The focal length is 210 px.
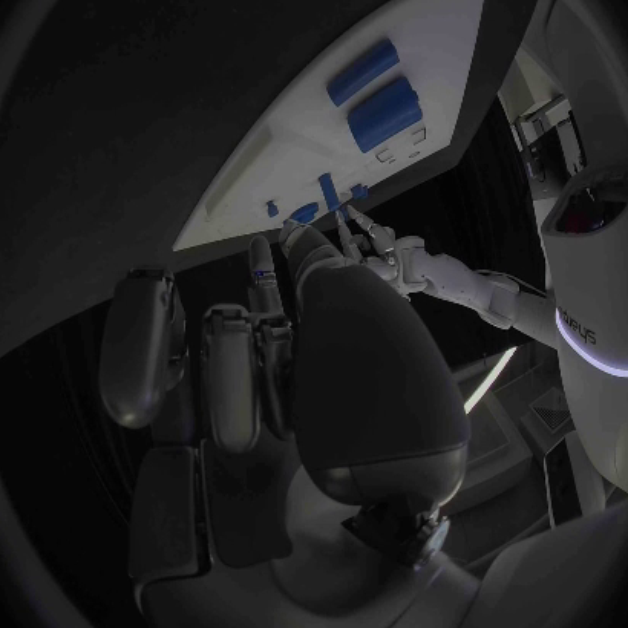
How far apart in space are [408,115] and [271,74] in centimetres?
9.8

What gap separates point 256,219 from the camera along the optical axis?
26.4cm

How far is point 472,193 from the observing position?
102.4 cm

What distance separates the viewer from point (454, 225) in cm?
106.3

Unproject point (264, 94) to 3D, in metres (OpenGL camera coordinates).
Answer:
(-0.028, 0.101, -0.090)

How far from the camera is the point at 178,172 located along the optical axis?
0.12m

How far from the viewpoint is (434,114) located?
0.570 ft

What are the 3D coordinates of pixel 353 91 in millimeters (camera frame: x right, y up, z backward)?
(24, 101, -89)

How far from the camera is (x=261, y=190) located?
0.606ft

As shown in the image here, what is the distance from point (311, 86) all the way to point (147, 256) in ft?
0.80

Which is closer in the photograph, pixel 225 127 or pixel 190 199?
pixel 225 127

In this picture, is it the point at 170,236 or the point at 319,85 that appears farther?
the point at 170,236

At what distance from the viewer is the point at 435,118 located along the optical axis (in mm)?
187

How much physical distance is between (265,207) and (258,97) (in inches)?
5.90

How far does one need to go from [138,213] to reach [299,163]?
0.15m

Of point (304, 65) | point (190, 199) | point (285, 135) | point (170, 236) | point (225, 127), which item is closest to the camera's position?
point (304, 65)

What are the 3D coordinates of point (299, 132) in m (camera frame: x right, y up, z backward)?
(-0.010, 0.107, -0.129)

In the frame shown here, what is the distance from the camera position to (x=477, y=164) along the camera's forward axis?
37.11 inches

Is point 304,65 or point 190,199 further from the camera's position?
point 190,199

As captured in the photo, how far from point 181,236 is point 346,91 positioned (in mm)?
211

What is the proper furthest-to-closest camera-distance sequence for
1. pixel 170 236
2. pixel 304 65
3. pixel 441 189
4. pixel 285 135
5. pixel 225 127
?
pixel 441 189 > pixel 170 236 > pixel 285 135 > pixel 225 127 > pixel 304 65

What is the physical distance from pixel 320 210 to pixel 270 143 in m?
0.31

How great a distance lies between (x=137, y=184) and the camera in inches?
3.86
